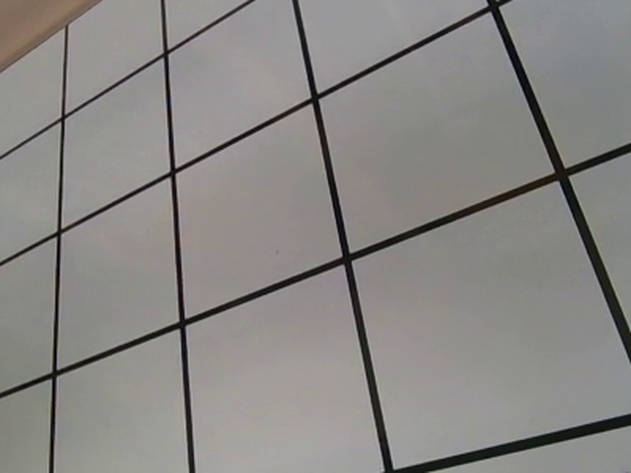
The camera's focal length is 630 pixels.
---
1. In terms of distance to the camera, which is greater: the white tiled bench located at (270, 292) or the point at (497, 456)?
The white tiled bench located at (270, 292).
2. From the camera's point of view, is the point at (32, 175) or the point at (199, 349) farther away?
The point at (32, 175).
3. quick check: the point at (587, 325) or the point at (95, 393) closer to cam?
The point at (587, 325).
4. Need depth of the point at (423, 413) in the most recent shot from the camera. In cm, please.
Approx. 24.8cm.
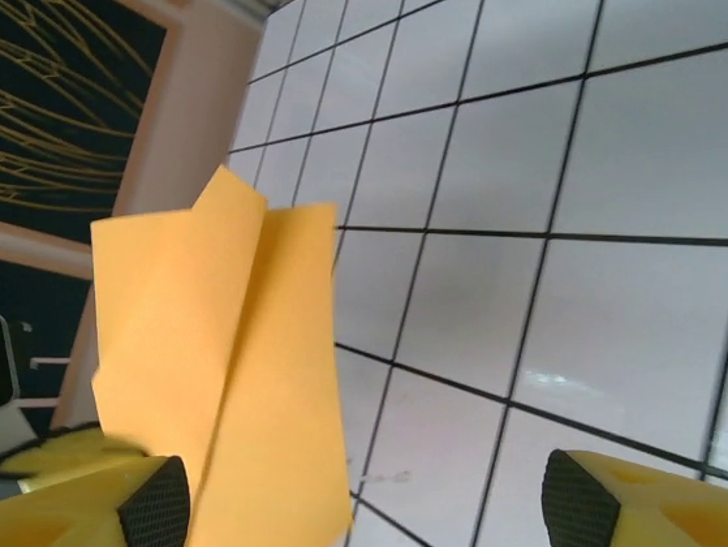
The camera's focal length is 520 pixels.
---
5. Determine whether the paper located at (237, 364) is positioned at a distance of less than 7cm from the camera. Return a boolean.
False
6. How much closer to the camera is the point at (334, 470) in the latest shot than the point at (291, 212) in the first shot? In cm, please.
17.0cm.
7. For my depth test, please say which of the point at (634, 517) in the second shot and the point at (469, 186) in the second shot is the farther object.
The point at (469, 186) in the second shot.
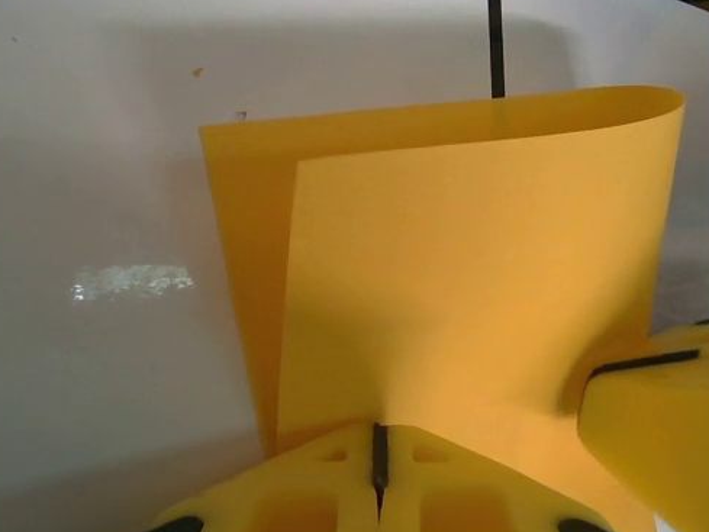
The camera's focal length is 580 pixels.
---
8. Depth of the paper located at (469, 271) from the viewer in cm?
Approx. 9.2cm.
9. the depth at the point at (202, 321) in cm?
Approx. 8.1cm.
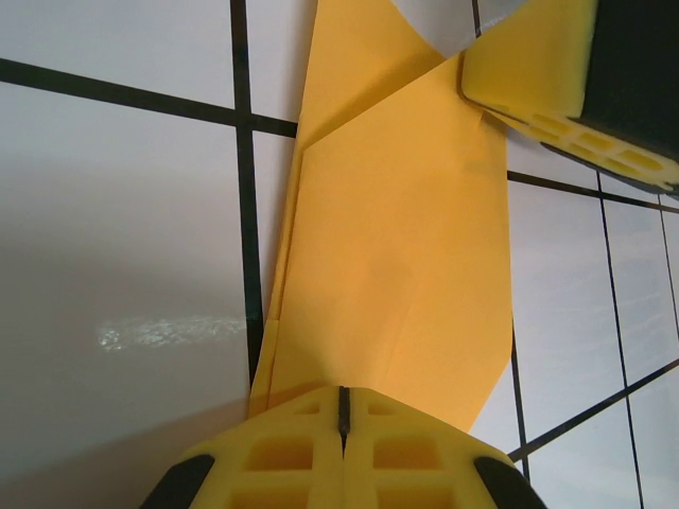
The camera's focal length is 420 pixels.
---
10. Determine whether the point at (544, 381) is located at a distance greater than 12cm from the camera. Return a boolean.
True
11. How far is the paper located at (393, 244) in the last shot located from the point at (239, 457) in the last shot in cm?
Approx. 6.7cm.
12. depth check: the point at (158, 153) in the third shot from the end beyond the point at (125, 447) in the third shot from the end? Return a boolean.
True
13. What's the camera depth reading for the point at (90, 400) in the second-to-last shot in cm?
Approx. 7.3cm.
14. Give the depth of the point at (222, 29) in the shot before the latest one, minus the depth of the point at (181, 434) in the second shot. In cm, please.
-8.2cm.
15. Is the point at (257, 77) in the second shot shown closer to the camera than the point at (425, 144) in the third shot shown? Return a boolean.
False
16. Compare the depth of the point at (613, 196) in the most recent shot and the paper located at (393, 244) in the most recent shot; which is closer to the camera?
The paper located at (393, 244) in the most recent shot.
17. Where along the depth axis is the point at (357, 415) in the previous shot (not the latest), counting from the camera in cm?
Approx. 9.1cm.
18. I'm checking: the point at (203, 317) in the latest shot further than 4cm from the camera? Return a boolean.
True
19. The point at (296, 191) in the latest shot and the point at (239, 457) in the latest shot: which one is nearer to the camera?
The point at (239, 457) in the latest shot.
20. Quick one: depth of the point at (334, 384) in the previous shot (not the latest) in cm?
Approx. 8.8cm.
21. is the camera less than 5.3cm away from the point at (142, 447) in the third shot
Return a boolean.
False
